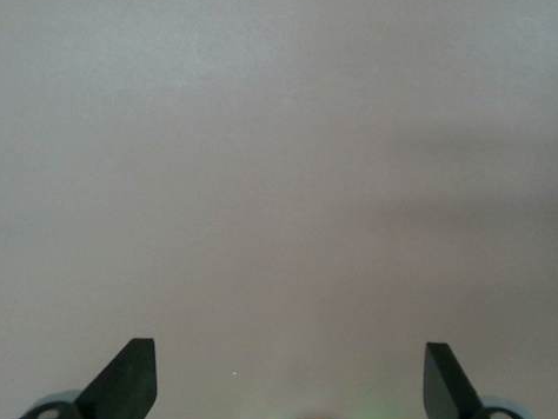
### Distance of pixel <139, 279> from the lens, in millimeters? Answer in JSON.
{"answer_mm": 712}

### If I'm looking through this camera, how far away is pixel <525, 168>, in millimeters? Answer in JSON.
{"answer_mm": 613}

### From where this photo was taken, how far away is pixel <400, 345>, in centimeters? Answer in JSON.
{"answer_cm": 69.9}

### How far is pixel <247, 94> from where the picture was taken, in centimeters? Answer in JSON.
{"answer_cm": 62.5}

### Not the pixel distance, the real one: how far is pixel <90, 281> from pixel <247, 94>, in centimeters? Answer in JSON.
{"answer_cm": 37.3}

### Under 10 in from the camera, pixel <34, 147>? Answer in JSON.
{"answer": false}

